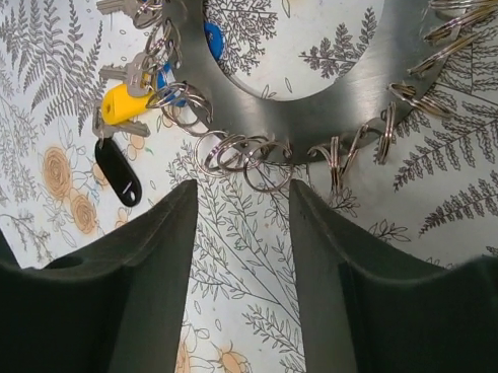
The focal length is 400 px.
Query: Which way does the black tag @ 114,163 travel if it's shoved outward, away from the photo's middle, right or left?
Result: left
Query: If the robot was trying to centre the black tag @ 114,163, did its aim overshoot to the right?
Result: yes
